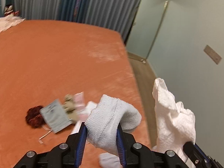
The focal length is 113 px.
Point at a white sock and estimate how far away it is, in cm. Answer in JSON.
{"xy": [110, 117], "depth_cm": 11.3}
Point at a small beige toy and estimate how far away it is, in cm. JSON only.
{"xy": [69, 108], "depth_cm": 37.1}
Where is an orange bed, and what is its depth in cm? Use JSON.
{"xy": [26, 64], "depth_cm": 51.3}
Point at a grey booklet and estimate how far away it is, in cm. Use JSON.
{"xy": [55, 115], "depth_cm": 34.3}
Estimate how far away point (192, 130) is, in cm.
11.5
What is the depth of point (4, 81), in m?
0.403
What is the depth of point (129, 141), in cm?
8.6
